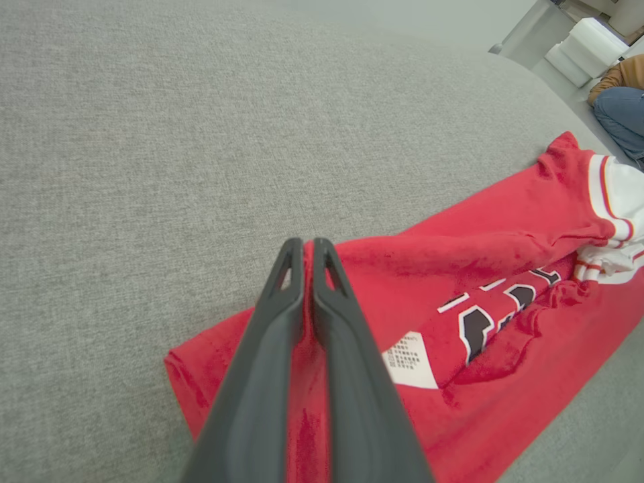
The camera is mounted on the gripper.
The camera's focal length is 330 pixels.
estimated depth of the spot at pixel (26,23)	6.9 inches
the spot at pixel (596,279) distance from lens	10.1 inches
the spot at pixel (298,172) observed depth	7.9 inches
